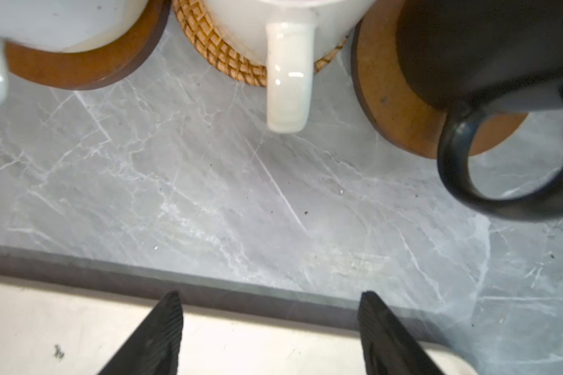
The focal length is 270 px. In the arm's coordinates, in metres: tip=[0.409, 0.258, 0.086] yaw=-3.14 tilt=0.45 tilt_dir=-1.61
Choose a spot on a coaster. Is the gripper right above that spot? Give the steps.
Coaster: at (196, 20)
Going straight down, the gripper lands at: (275, 239)
Gap right in the picture ≈ -0.046 m
Gap up in the picture ≈ 0.117 m
Picture right, in the arm's axes = (cos(yaw), sin(yaw)) = (cos(-3.14), sin(-3.14)) = (-1.000, -0.002)
Picture up, in the arm's axes = (-sin(yaw), cos(yaw)) = (0.002, -1.000)
Move = gap right × picture right + gap up × picture up = -0.046 × (-1.000, -0.002) + 0.117 × (0.002, -1.000) = (0.046, -0.117) m
Goal = tip + move = (0.409, 0.258) + (0.046, -0.117) = (0.455, 0.141) m
Distance to move = √(0.046² + (-0.117)²) = 0.126 m
Lined up (within 0.02 m)? 0.126 ≥ 0.02, so no
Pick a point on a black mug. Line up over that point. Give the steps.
Black mug: at (537, 20)
Going straight down, the gripper lands at: (275, 239)
Gap right in the picture ≈ 0.072 m
Gap up in the picture ≈ 0.087 m
Picture right, in the arm's axes = (cos(yaw), sin(yaw)) = (cos(-3.14), sin(-3.14)) = (-1.000, -0.002)
Picture up, in the arm's axes = (-sin(yaw), cos(yaw)) = (0.002, -1.000)
Move = gap right × picture right + gap up × picture up = 0.072 × (-1.000, -0.002) + 0.087 × (0.002, -1.000) = (-0.072, -0.087) m
Goal = tip + move = (0.409, 0.258) + (-0.072, -0.087) = (0.337, 0.171) m
Distance to move = √((-0.072)² + (-0.087)²) = 0.113 m
Lined up already (within 0.02 m)? 0.113 ≥ 0.02, so no
